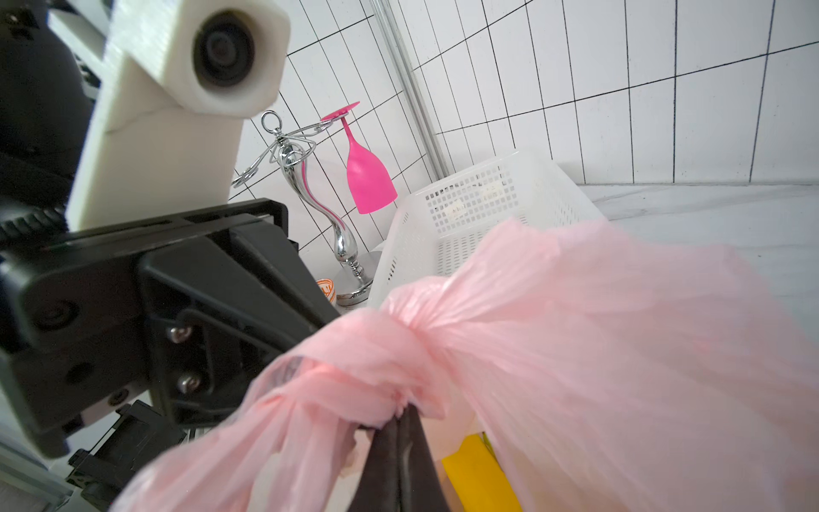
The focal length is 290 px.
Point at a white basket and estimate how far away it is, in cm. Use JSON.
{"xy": [518, 185], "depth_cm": 54.2}
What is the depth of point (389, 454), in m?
0.070
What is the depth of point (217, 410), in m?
0.105
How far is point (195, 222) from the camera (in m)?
0.115
